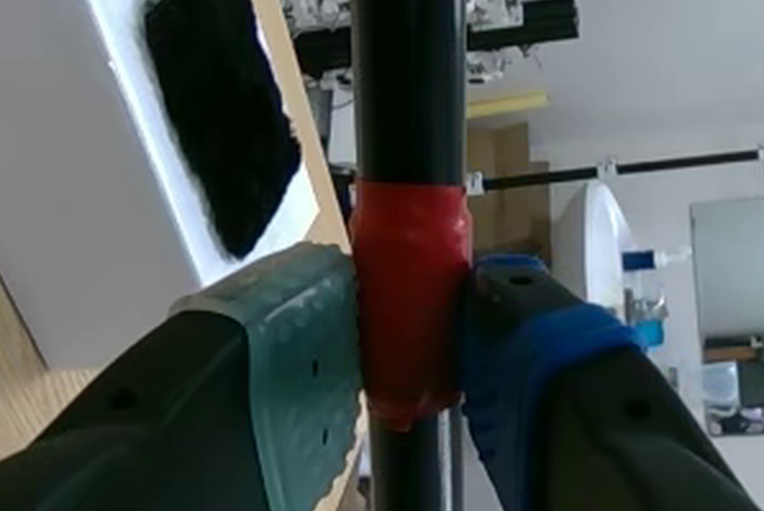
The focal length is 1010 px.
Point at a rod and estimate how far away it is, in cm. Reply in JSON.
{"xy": [398, 11], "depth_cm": 10.6}
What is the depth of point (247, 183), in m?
0.36
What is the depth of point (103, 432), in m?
0.08
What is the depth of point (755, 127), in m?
2.76
